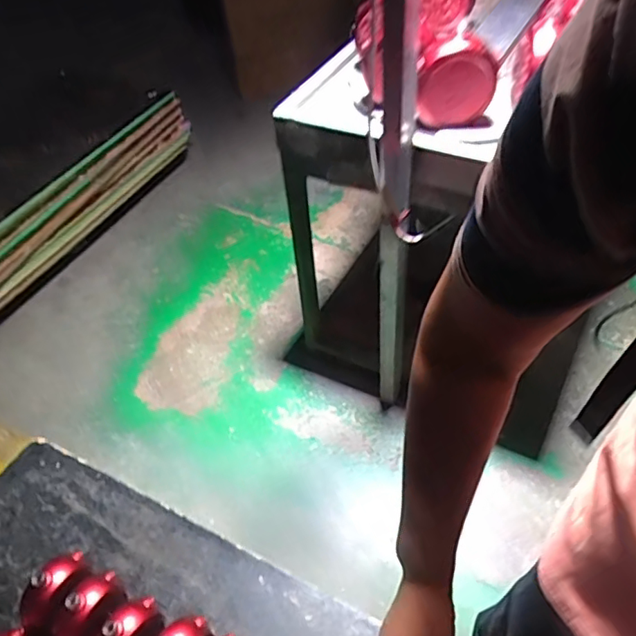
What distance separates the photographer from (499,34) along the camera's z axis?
1.217m

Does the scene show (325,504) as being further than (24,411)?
No

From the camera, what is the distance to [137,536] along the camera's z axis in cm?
106.9

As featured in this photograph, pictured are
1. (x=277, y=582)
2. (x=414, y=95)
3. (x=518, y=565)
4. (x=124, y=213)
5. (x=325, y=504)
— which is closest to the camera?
(x=414, y=95)

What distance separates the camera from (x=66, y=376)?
1513mm

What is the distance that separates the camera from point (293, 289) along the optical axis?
1.765 meters

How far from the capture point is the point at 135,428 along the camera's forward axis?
4.595ft

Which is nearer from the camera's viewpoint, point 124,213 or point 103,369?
point 103,369

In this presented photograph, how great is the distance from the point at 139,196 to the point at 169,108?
0.402 meters

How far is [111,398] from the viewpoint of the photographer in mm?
1467

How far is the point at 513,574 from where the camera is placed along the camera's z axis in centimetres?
112.0

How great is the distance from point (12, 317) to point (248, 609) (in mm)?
1212

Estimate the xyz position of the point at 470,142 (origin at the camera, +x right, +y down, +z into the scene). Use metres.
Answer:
(0.265, -0.302, 0.996)

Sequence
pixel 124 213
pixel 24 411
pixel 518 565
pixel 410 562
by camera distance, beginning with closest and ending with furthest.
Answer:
pixel 410 562 → pixel 518 565 → pixel 24 411 → pixel 124 213

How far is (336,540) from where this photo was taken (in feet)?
3.881

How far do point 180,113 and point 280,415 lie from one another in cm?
146.1

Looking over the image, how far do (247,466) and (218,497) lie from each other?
0.105 meters

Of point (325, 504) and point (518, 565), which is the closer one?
point (518, 565)

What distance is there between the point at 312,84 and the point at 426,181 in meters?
0.312

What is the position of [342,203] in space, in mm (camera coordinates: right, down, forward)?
(88, -408, 2031)

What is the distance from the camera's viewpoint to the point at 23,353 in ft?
5.184

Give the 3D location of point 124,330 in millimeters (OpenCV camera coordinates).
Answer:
(-602, 41, 1690)

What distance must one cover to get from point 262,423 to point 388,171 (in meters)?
0.738
